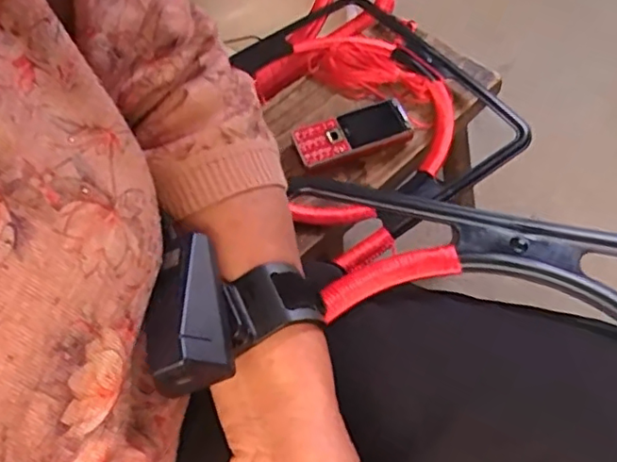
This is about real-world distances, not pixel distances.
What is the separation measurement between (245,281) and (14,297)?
12.1cm

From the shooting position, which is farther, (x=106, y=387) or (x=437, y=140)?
(x=437, y=140)

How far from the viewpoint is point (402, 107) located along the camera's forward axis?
2.262ft

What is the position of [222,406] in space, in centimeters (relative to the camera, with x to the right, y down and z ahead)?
(-4.2, 8.6, 29.2)

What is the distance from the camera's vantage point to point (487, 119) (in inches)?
43.42

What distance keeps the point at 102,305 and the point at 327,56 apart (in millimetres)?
595

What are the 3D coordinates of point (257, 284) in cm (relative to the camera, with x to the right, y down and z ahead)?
(-2.5, 2.6, 29.3)

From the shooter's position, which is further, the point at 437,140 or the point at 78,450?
the point at 437,140

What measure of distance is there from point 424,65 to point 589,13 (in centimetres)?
86.7

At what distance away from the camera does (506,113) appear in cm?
68.5

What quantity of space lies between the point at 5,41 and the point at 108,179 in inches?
2.38

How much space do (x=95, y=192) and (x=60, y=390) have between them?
0.073m

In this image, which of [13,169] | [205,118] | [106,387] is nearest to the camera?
[13,169]

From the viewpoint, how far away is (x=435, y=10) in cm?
166.5

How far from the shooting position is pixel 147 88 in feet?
1.005

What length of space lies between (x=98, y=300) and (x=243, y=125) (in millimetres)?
145

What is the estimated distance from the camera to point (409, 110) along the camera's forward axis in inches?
28.28

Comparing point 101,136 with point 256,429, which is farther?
point 256,429

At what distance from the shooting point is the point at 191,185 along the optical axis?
12.11 inches

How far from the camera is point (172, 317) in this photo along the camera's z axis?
0.246 m

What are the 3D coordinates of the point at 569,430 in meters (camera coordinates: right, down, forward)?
(0.140, 0.107, 0.321)

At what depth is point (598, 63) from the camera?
1.381 metres

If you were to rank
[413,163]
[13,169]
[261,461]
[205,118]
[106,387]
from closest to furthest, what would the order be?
[13,169] → [106,387] → [261,461] → [205,118] → [413,163]
